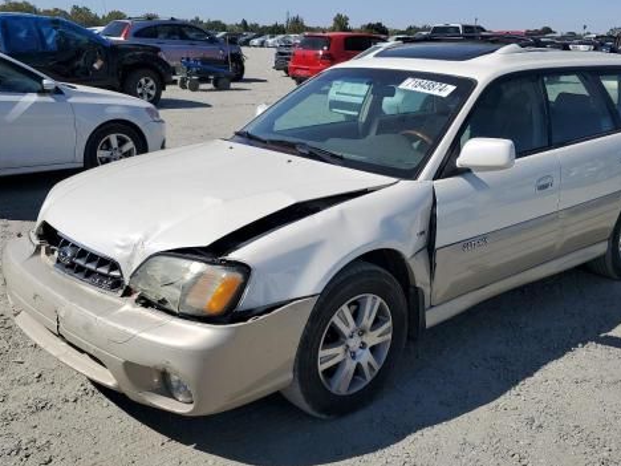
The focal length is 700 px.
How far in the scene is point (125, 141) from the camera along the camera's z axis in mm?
7587

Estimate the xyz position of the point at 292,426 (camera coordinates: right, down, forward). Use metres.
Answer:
(-0.08, 0.90, 3.24)

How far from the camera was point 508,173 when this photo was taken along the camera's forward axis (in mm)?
3864

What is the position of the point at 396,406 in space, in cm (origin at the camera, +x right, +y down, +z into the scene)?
(42, 85, 340)

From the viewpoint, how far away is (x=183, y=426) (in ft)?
10.6

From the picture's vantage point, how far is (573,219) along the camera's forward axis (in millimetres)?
4390

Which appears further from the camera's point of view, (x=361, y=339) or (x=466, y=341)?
(x=466, y=341)

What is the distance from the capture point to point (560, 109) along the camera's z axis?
4.38m

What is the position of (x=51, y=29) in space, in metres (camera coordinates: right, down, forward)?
(-4.49, -3.52, 12.49)

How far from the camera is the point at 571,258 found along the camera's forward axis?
455 cm

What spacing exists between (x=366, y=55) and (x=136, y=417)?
2776mm

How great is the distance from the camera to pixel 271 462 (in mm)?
2986

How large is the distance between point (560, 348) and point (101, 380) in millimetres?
2598

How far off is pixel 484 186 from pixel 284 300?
1447mm

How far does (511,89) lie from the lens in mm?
4046

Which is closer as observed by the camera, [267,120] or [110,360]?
[110,360]

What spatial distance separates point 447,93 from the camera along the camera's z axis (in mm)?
3880

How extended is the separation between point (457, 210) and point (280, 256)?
1140 millimetres

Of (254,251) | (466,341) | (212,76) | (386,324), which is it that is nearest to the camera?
(254,251)

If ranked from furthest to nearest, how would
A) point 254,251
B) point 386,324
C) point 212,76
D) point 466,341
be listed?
point 212,76 > point 466,341 > point 386,324 > point 254,251

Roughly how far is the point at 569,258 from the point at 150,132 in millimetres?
4838

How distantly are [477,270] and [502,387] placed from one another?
633mm

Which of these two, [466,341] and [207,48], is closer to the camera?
[466,341]
